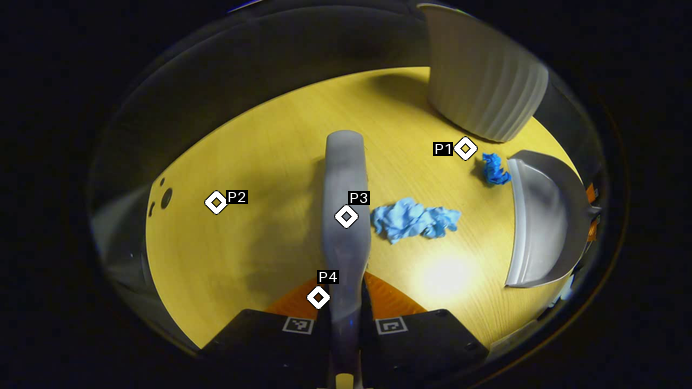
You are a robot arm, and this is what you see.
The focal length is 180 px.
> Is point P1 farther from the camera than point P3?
Yes
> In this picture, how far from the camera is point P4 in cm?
About 10.4 centimetres
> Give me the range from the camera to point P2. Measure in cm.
About 20.1 centimetres
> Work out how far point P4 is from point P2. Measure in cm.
About 20.8 centimetres
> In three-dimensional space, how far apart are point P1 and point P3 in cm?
About 21.1 centimetres
